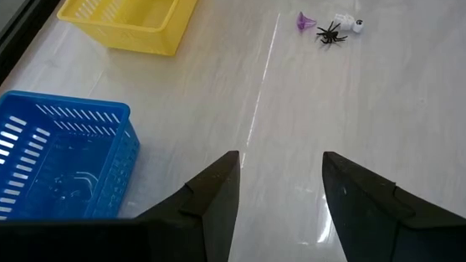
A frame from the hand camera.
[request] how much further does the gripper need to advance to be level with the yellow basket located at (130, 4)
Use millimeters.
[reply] Roughly 270 mm ahead of the tips.
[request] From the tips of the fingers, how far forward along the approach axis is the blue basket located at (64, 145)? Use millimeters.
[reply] Approx. 140 mm.
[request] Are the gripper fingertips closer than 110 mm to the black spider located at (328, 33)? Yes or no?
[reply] no
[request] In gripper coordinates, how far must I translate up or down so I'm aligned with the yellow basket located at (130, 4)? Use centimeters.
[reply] The gripper should go 7.1 cm up.
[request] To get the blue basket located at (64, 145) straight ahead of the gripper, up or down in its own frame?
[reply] It's down in the gripper's frame.
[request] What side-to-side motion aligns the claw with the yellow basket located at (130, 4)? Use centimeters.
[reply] Best guess: 17.2 cm to the left.
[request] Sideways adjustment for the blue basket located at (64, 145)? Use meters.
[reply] Roughly 0.200 m to the left.
